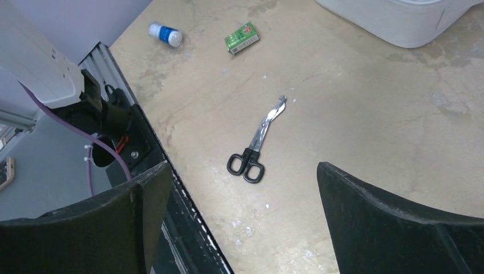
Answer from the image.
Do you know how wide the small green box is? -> Approximately 0.035 m.
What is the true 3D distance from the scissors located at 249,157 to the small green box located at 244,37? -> Approximately 0.214 m.
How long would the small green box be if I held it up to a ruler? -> Approximately 0.058 m.
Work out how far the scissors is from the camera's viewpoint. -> Approximately 0.388 m.
